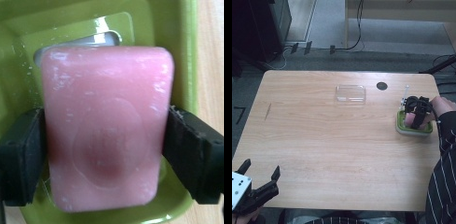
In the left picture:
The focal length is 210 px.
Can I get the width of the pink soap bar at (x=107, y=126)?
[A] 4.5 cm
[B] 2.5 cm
A
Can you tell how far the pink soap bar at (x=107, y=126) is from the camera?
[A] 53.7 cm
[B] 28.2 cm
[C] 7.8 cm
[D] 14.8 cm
C
